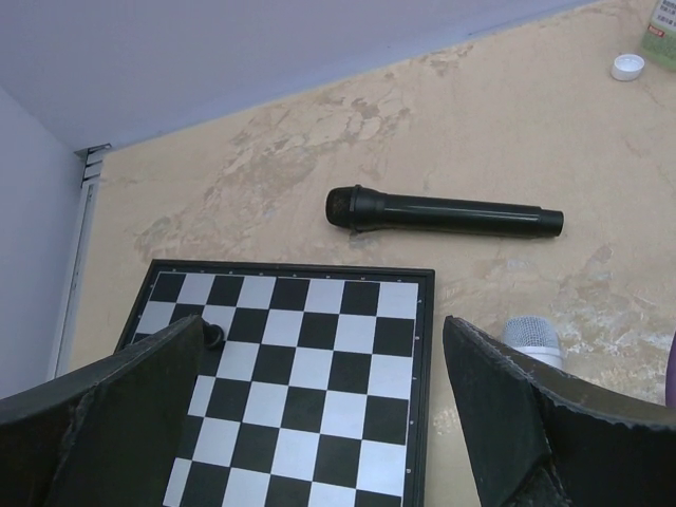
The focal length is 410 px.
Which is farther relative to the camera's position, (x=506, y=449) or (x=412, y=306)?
(x=412, y=306)

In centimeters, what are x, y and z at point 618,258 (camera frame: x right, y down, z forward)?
(25.6, 0.1, 38.1)

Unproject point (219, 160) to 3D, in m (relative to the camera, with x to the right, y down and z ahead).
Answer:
(-0.171, -0.132, 0.561)

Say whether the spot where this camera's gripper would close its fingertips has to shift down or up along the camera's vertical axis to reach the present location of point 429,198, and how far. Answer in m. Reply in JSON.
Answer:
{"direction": "up", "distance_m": 0.085}

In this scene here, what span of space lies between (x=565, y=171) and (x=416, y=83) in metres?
0.232

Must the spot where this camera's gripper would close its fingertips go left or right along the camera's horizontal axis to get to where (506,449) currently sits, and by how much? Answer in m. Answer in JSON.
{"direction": "right", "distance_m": 0.045}

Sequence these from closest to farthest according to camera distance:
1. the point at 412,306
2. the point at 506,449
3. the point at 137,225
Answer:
the point at 506,449 < the point at 412,306 < the point at 137,225

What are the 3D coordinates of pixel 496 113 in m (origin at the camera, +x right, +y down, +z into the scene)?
(0.187, -0.176, 0.502)

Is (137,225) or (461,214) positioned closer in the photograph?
(461,214)

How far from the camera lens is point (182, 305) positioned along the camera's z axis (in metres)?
0.428

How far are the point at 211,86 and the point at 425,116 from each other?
316mm

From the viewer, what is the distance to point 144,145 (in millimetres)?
613

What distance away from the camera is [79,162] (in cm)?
65.2

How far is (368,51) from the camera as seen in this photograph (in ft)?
1.965

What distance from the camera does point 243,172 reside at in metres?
0.539

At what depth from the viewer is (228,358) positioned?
0.387 metres

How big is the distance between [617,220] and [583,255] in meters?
0.054

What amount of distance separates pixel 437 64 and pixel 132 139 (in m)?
0.470

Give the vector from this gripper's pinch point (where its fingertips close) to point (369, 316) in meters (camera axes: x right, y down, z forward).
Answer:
(0.031, 0.030, 0.232)

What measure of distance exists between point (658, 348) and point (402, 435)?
0.224 metres

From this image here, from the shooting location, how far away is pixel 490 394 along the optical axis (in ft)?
0.335

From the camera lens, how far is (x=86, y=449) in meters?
0.080

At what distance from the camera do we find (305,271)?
1.372 ft

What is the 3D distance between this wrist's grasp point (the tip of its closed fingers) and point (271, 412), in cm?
23.9

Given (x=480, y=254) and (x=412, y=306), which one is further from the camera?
(x=480, y=254)

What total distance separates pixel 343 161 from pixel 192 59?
26.3 centimetres

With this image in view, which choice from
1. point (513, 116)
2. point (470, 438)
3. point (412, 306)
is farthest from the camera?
point (513, 116)
